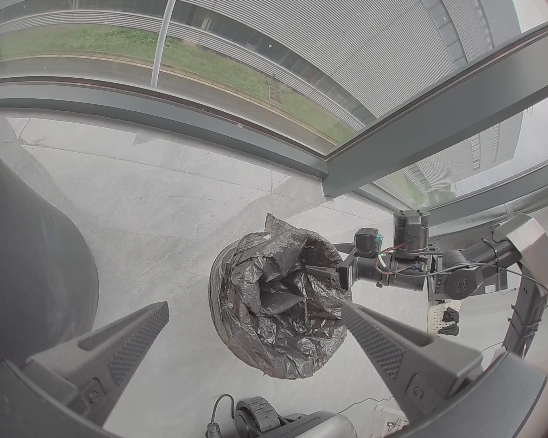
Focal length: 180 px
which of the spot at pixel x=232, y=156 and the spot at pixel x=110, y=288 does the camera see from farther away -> the spot at pixel x=232, y=156
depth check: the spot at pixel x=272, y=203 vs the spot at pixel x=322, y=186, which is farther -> the spot at pixel x=322, y=186
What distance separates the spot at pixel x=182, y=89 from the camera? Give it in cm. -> approx. 40.2 cm
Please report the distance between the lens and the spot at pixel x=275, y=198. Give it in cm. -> approx. 60.0 cm
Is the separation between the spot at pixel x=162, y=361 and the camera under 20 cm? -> no
